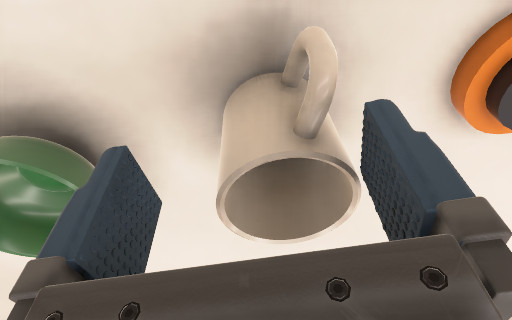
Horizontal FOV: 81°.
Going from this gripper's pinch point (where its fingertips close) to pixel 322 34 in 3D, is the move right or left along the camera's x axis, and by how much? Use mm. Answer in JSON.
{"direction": "right", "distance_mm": 30}

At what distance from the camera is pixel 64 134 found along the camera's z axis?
0.202 m

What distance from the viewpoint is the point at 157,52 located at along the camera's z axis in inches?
6.62

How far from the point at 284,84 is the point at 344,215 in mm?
76

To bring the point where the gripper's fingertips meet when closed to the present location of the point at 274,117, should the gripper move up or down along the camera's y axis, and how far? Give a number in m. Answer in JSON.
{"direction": "up", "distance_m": 0.019}

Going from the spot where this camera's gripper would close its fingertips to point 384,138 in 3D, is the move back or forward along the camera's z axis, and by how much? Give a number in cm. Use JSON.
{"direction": "back", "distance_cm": 3.4}

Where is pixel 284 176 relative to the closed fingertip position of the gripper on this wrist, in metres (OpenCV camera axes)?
(0.021, 0.012, 0.070)

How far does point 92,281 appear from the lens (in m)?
0.071

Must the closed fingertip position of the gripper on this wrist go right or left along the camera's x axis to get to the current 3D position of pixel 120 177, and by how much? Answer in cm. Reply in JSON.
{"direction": "left", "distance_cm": 4.9}

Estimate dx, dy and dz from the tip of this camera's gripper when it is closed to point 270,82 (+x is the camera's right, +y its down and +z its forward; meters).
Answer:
(0.011, -0.042, 0.036)

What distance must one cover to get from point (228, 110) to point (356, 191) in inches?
3.29

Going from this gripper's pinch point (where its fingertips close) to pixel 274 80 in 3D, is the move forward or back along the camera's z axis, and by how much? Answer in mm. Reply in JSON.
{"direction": "forward", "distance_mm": 37}

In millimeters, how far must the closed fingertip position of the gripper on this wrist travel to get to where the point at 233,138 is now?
21

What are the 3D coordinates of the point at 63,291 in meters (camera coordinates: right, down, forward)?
(-0.045, 0.031, 0.070)

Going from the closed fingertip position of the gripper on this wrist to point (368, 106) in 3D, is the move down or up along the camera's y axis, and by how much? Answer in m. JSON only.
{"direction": "up", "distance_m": 0.019}

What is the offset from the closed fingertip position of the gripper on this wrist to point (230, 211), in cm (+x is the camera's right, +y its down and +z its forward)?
(-1.1, 2.7, 2.6)

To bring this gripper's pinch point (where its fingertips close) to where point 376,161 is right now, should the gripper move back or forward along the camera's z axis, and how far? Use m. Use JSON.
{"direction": "back", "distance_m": 0.023}

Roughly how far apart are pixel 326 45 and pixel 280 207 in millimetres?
100

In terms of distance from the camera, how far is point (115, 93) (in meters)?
0.184

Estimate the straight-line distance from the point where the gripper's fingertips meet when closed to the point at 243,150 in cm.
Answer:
0.5
